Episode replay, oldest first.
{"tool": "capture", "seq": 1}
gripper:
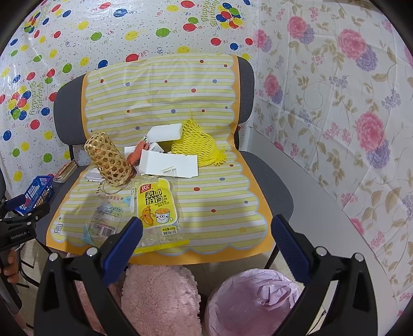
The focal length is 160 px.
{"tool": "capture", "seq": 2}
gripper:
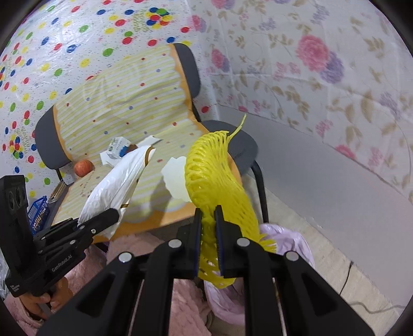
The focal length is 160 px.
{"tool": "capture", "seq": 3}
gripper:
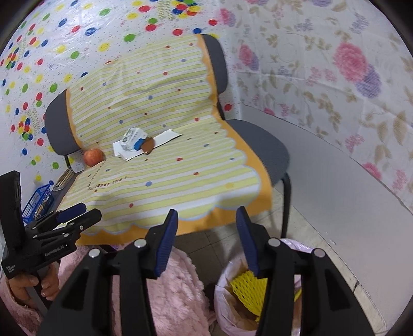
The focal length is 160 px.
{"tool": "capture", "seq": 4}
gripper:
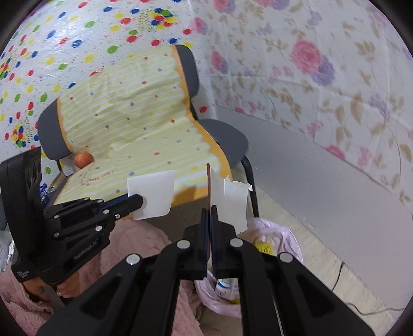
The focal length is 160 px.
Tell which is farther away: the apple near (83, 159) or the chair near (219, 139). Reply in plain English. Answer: The apple is the farther one.
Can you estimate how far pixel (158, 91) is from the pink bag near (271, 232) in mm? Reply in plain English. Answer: It's about 610 mm.
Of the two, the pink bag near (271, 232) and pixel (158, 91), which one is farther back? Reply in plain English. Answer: Pixel (158, 91) is the more distant one.
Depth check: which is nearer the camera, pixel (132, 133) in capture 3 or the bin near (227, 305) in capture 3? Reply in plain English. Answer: Looks like the bin near (227, 305) in capture 3.
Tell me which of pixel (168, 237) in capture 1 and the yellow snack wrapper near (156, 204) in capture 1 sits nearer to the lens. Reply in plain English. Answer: Pixel (168, 237) in capture 1 is nearer.
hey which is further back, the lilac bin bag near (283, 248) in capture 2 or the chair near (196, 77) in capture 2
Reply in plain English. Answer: The more distant is the chair.
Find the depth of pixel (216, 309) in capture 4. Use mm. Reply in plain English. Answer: Pixel (216, 309) in capture 4 sits about 247 mm away.
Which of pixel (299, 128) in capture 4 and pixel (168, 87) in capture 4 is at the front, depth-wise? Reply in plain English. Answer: Looks like pixel (299, 128) in capture 4.
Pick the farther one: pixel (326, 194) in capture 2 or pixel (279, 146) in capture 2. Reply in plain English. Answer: Pixel (279, 146) in capture 2 sits farther back.
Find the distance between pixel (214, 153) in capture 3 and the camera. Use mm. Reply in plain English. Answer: Depth: 353 mm.
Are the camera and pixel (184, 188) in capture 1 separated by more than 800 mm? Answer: No
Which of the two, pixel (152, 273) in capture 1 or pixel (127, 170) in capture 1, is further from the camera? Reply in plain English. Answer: Pixel (127, 170) in capture 1 is further.
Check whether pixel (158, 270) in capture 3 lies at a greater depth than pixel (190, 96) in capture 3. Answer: No
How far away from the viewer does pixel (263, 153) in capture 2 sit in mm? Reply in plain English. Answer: It's about 716 mm away.
